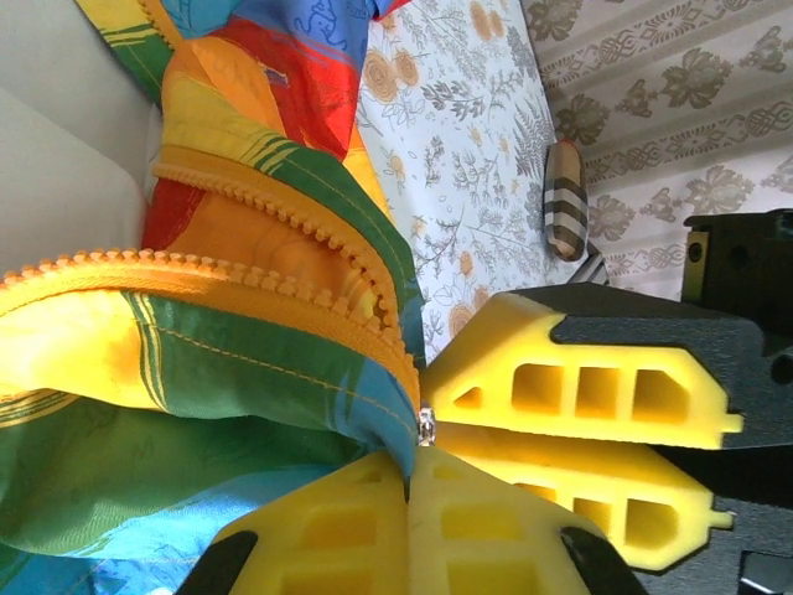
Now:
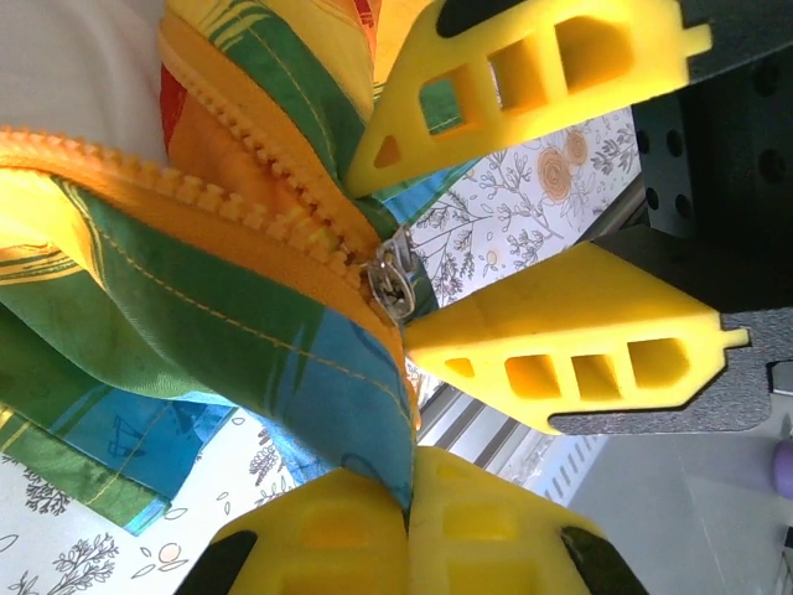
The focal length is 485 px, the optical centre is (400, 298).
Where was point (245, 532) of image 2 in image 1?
on the gripper
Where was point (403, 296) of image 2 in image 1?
moved
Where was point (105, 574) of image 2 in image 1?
out of view
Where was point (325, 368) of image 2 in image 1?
moved
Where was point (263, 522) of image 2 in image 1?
on the gripper
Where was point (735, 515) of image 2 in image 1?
out of view
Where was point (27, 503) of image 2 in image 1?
out of view
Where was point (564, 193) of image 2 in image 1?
hidden
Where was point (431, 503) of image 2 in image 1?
on the gripper
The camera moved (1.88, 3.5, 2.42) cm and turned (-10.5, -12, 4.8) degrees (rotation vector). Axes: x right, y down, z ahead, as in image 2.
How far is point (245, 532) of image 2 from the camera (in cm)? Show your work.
Same point in image 1: it moves with the camera, so can't triangulate
Depth by eye ≈ 6.4 cm
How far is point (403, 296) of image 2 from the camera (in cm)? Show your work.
Same point in image 1: it moved, so can't triangulate
Depth by eye ≈ 7.8 cm
